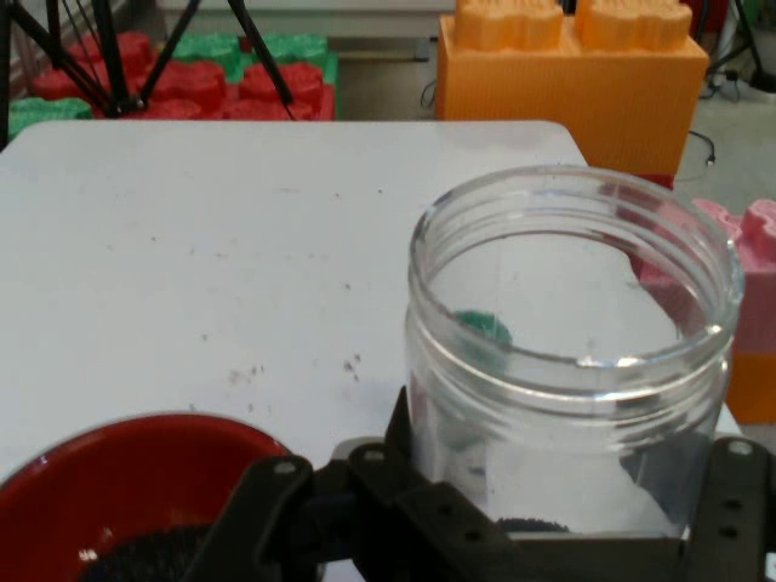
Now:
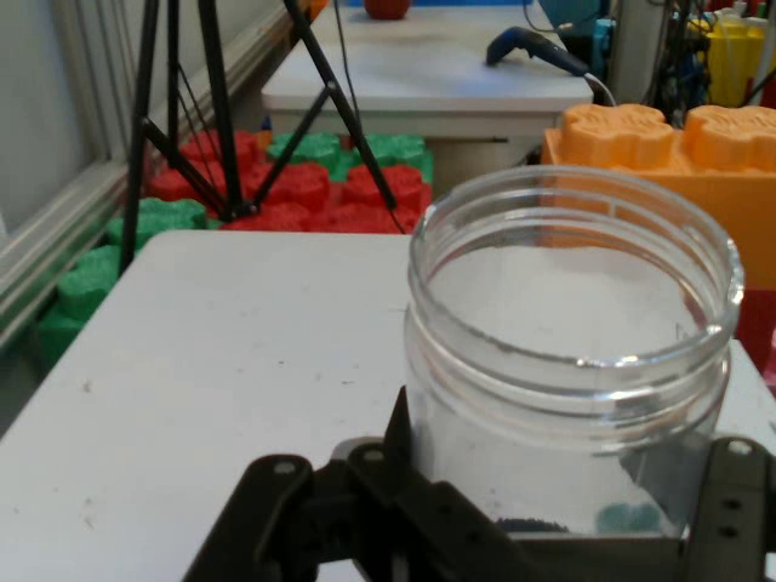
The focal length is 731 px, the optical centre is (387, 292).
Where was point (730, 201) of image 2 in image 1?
[617, 83]
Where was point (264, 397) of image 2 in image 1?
[138, 272]
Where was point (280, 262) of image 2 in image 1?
[162, 149]
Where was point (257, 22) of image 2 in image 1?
out of view
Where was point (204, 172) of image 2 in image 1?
[90, 72]
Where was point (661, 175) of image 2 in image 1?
[551, 56]
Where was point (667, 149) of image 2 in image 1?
[557, 30]
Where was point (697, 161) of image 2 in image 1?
[586, 43]
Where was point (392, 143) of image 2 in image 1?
[293, 42]
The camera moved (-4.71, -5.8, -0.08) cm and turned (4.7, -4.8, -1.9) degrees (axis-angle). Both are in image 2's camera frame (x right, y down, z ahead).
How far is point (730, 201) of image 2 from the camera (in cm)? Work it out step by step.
In image 1: (617, 83)
Lens distortion: small
Without the rotation = (617, 83) rotated by (-4.7, 4.8, 1.9) degrees = (687, 150)
Shift in y = 150 - 201 = -51 px
Pixels from centre = 150 - 292 = -142 px
Depth = (focal length * move down - pixels from centre * move ahead) / shift = (731 * (-5.8) - (-142) * (-0.08)) / (-51) = (-4239.8 - 11.36) / (-51) = -4251.16 / (-51) = 83.4 cm
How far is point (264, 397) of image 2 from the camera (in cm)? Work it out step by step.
In image 1: (138, 272)
Lens distortion: small
Without the rotation = (138, 272) rotated by (-4.7, 4.8, 1.9) degrees = (204, 325)
Shift in y = 325 - 397 = -72 px
Pixels from centre = 325 - 292 = 33 px
Depth = (focal length * move down - pixels from centre * move ahead) / shift = (731 * (-5.8) - 33 * (-0.08)) / (-72) = (-4239.8 - (-2.64)) / (-72) = -4237.16 / (-72) = 58.8 cm
